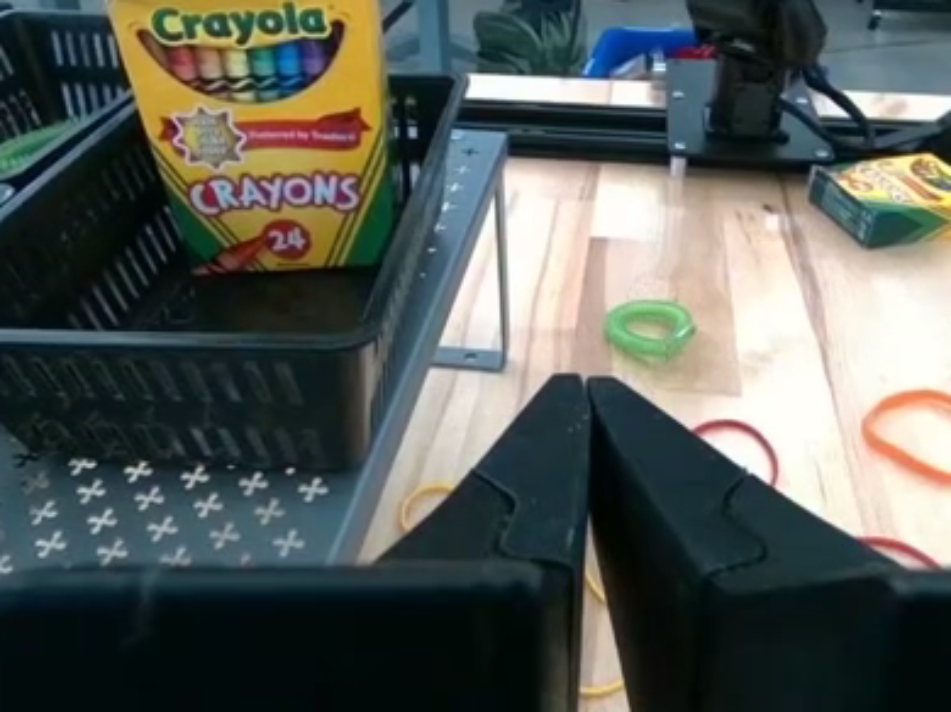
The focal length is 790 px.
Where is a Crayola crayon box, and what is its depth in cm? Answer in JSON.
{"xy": [247, 8], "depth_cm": 22.0}
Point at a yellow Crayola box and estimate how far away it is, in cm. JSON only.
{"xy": [896, 198], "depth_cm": 53.2}
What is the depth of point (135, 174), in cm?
25.2
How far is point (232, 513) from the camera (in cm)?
18.8
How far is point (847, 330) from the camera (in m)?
0.460
